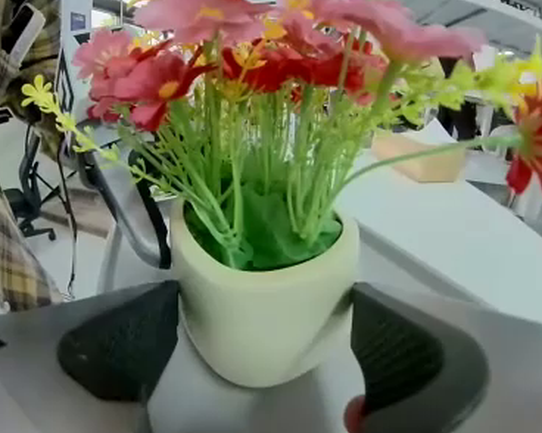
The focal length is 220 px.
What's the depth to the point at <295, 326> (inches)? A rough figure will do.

4 inches.

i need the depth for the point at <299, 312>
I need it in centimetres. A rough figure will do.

10 centimetres.

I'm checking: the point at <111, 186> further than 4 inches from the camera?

Yes.

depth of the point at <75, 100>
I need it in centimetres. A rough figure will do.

9 centimetres.

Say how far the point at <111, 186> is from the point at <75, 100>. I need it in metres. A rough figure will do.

0.06 metres.

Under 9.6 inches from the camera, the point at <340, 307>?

Yes.

